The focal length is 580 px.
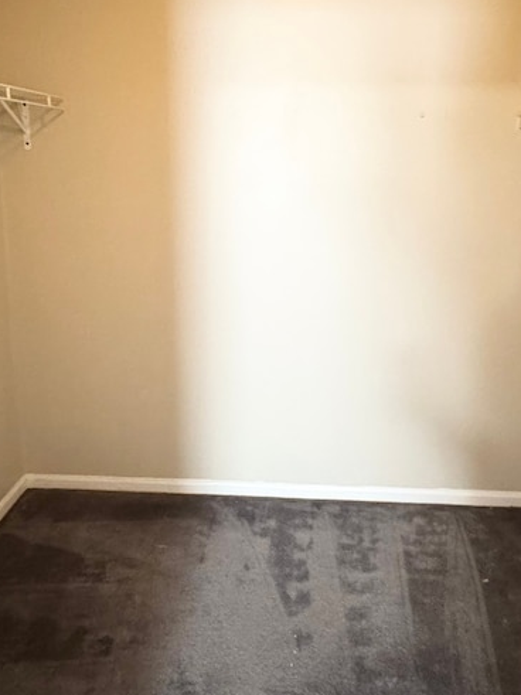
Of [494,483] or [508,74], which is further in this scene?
[494,483]

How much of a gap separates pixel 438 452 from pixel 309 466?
1.84 ft

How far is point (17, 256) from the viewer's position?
245 centimetres

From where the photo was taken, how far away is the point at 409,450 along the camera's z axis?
2623mm

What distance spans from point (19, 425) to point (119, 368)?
21.0 inches

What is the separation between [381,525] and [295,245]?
1214 mm

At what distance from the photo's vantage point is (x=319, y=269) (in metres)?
2.38

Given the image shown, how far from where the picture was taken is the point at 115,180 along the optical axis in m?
2.31

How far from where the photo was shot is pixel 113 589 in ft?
7.30

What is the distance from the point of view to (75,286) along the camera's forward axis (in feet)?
8.11

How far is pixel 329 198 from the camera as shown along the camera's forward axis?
7.47 feet

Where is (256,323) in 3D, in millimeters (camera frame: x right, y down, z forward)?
(-13, -114, 2474)

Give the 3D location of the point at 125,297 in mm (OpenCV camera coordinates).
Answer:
(-569, -221, 2474)

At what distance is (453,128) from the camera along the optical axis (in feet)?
7.05

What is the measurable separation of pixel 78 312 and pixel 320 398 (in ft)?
3.60

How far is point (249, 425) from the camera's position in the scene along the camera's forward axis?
263 centimetres

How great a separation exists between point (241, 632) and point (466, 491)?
3.83 ft

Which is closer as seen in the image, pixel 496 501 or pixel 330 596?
pixel 330 596

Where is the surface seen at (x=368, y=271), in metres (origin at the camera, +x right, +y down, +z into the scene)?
(0.44, -0.32, 2.36)

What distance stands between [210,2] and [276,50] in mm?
311
